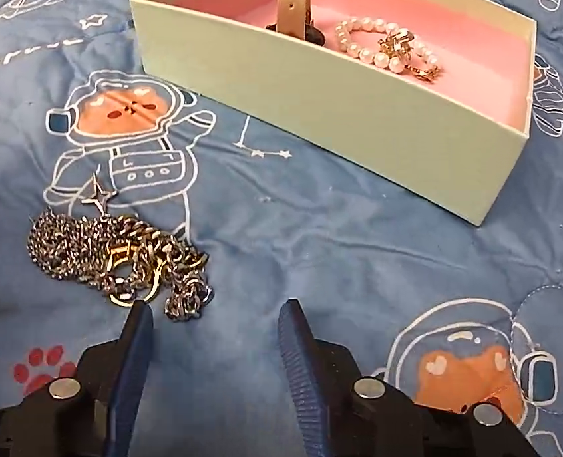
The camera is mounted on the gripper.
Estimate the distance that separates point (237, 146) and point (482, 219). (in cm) about 11.0 centimetres
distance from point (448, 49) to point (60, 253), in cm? about 26.7 centimetres
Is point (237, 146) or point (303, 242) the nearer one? point (303, 242)
